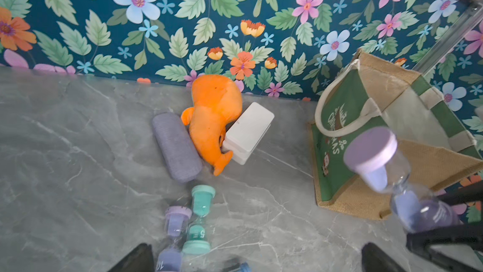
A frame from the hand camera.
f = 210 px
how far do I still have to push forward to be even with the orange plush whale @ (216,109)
371 millimetres.
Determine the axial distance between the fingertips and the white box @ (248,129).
369 millimetres.
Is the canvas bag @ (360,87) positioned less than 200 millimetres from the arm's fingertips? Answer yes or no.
No.
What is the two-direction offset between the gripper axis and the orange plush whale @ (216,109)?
95 millimetres to the left and 80 millimetres down.
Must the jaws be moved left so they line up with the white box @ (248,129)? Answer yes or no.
Yes.
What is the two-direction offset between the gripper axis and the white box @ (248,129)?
27 millimetres to the left and 124 millimetres down.
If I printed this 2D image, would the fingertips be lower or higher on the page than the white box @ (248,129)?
Lower.
